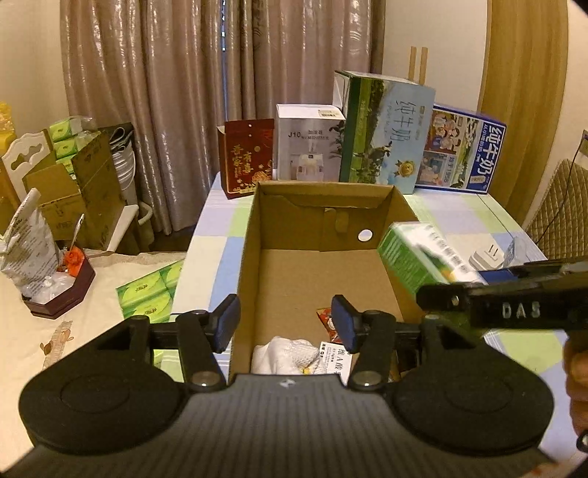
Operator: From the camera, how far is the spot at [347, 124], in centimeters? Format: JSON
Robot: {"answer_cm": 51.9}
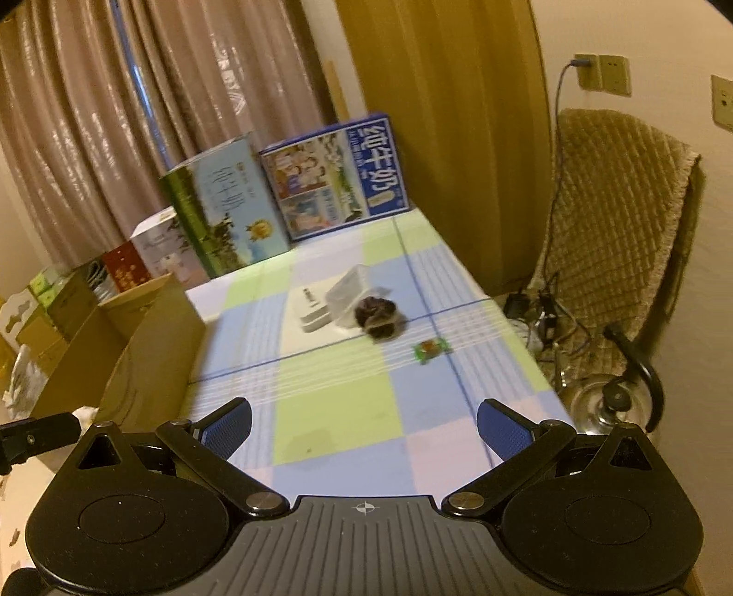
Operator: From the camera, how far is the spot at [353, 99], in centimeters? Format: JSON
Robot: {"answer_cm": 82.7}
